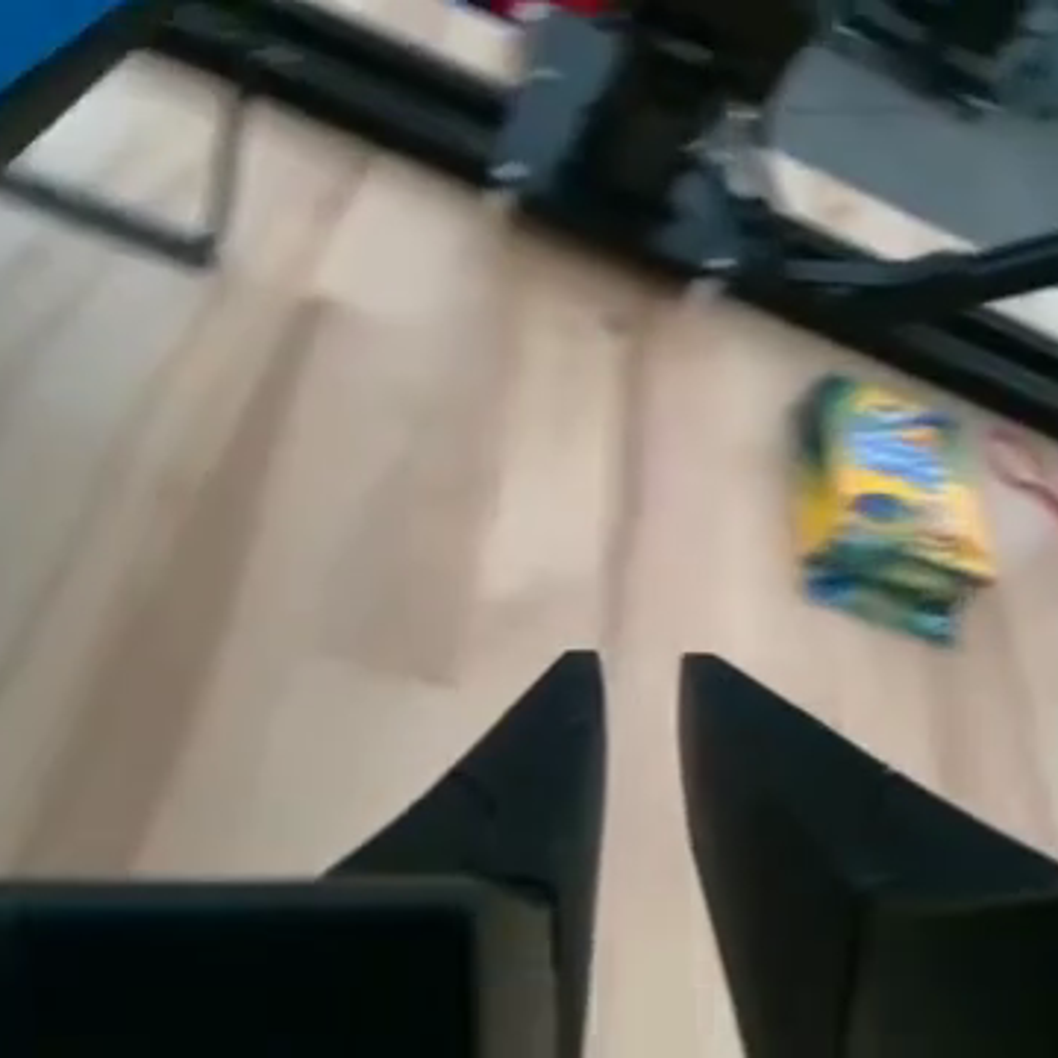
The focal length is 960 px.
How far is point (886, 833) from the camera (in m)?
0.065
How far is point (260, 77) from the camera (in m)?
0.432
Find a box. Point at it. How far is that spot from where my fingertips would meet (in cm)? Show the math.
Where the fingertips would meet: pixel (645, 704), depth ≈ 11.0 cm
Box: pixel (891, 524), depth ≈ 37.9 cm
Forward = object depth − fingertip depth = 37.9 − 11.0 = 26.9 cm
Right of the fingertips ≈ 12.3 cm
Down from the fingertips ≈ -2.4 cm
Straight-line distance = √(forward² + right² + down²) = √(26.9² + 12.3² + (-2.4)²) = 29.7 cm
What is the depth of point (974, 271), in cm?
45.8
